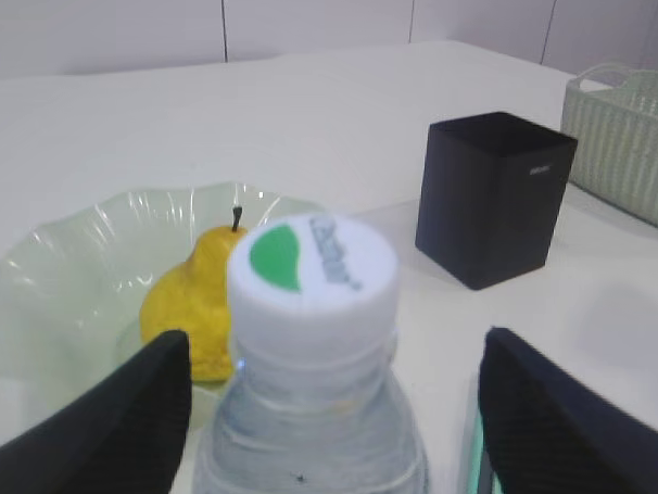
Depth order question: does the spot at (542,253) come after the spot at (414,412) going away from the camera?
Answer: Yes
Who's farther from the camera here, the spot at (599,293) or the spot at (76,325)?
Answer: the spot at (599,293)
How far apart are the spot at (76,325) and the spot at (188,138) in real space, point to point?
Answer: About 0.355 metres, straight-line.
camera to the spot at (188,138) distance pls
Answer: Roughly 0.632 metres from the viewpoint.
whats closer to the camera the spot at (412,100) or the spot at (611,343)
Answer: I'd say the spot at (611,343).
